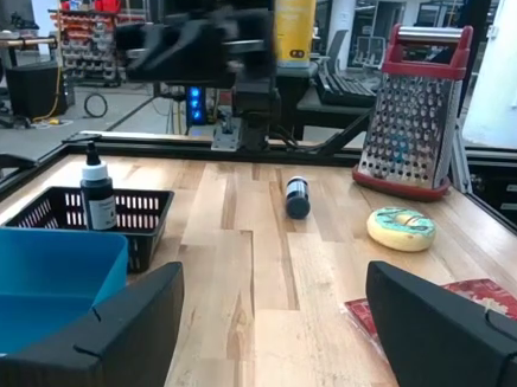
(1) Are the gripper fingertips closer than 64cm to the black basket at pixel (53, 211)?
Solution: yes
(2) fingertips—the small dark bottle at pixel (299, 205) distance? A rough figure will do. Reply in plain English.
Solution: The small dark bottle at pixel (299, 205) is 43cm away.
